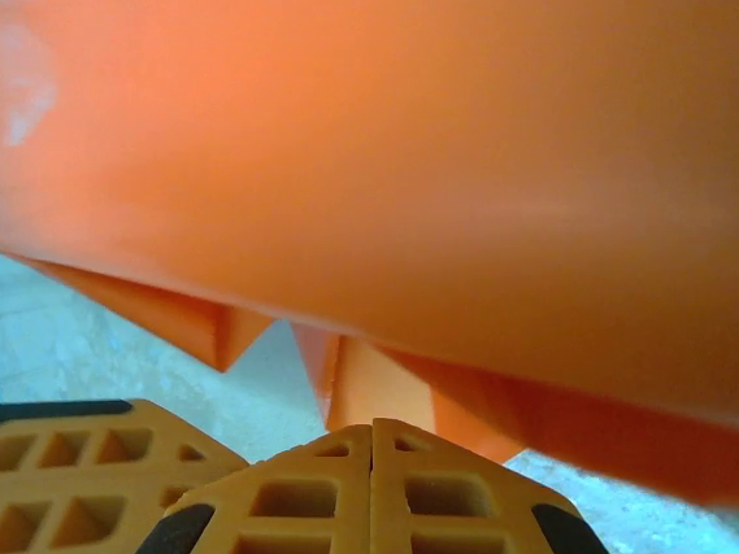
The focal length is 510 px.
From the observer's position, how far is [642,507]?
0.309 ft

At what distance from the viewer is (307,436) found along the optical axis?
6.45 inches

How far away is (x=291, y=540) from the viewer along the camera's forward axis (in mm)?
60

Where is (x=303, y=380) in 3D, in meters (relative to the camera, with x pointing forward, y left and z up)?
(0.160, 0.021, -0.032)

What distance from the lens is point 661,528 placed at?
93mm

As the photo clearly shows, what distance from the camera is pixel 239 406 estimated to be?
19.1 cm

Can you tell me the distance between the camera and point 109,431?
11.4 centimetres

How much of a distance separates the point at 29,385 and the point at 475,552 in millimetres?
480

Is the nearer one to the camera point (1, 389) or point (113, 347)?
point (113, 347)

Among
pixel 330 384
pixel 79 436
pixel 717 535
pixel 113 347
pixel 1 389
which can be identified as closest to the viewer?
pixel 717 535

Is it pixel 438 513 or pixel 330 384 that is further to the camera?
pixel 330 384

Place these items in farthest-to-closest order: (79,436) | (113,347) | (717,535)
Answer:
(113,347) > (79,436) > (717,535)

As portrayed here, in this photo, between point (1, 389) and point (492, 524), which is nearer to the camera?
point (492, 524)

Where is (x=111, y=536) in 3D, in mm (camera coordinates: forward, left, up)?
(98, 49, -49)

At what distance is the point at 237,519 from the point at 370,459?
2.2 cm

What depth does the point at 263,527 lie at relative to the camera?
6.1cm

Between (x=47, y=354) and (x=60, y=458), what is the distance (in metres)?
0.32

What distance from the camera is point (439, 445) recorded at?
8.1 centimetres

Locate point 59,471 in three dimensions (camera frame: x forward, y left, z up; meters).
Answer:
(0.102, 0.062, -0.039)

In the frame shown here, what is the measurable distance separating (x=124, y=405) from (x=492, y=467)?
0.09 metres

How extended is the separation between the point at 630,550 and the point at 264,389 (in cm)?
11.7

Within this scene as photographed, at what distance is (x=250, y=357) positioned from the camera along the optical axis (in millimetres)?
179

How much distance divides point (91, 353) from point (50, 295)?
7.4 cm
